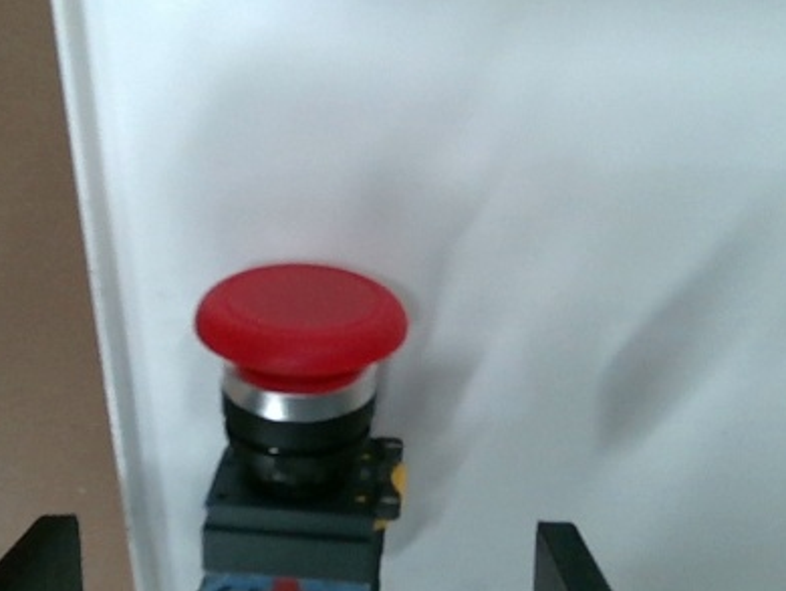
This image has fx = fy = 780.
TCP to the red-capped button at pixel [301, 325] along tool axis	0.7 in
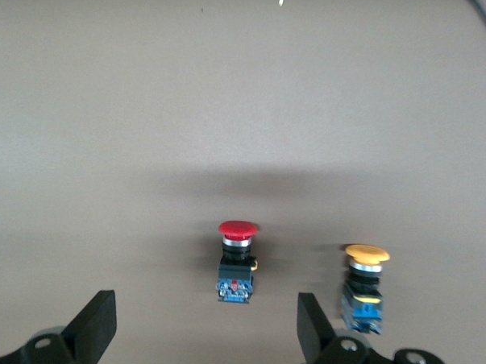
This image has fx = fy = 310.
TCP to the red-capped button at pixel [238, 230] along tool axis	5.5 in
